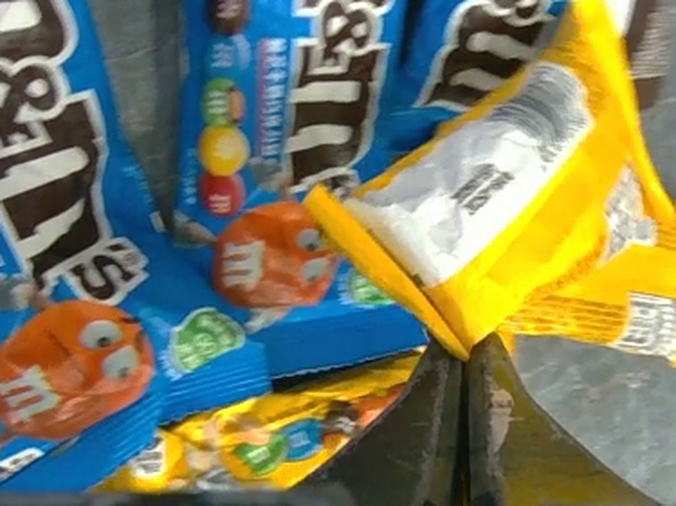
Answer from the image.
Q: What depth would a depth sensor at the camera report for point 256,18? Reply in plain English.
A: 16.6 centimeters from the camera.
Q: Point 291,379 is how far from point 256,18? Reply in plain English.
A: Roughly 9.0 centimeters in a straight line.
Q: Farther one, point 291,379 or point 150,307? Reply in plain English.
A: Point 291,379 is the farther one.
Q: Depth reading at point 247,481? Reply in plain English.
A: Looks like 19.9 centimeters.
Q: Give me the depth of point 89,325. Reply in plain English.
A: Point 89,325 sits about 16.5 centimeters away.
